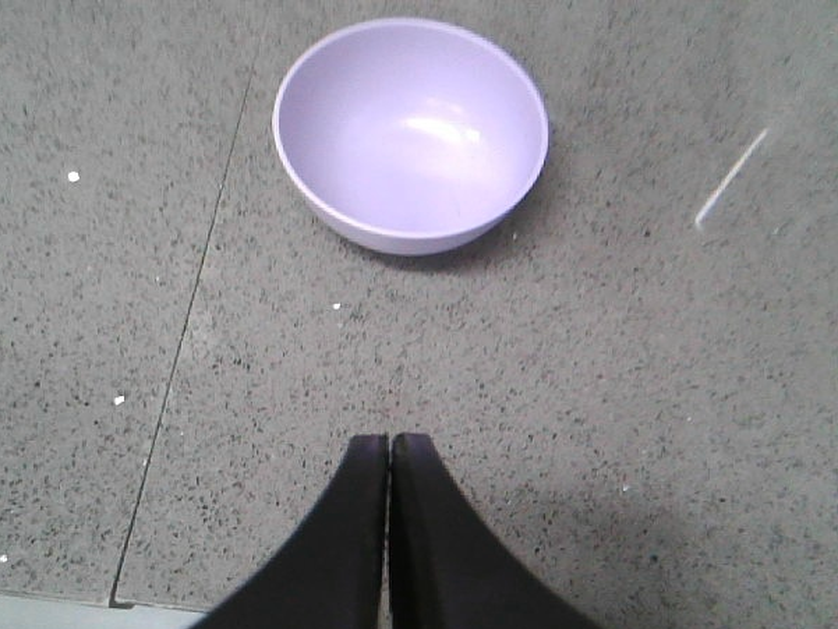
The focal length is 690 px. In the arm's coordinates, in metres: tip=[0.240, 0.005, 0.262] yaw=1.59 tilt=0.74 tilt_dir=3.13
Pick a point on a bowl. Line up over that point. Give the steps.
Bowl: at (410, 133)
Going straight down, the gripper lands at: (368, 541)
Offset right in the picture ≈ 0.017 m
Offset up in the picture ≈ 0.219 m
Picture right, in the arm's axes = (cos(yaw), sin(yaw)) = (cos(1.59), sin(1.59)) = (-0.019, 1.000)
Picture up, in the arm's axes = (-sin(yaw), cos(yaw)) = (-1.000, -0.019)
Move = offset right × picture right + offset up × picture up = 0.017 × (-0.019, 1.000) + 0.219 × (-1.000, -0.019) = (-0.219, 0.013) m
Target = tip + move = (0.240, 0.005) + (-0.219, 0.013) = (0.021, 0.018) m
Length of the move = √((-0.219)² + 0.013²) = 0.219 m
Already lined up (within 0.02 m)? 0.219 ≥ 0.02, so no
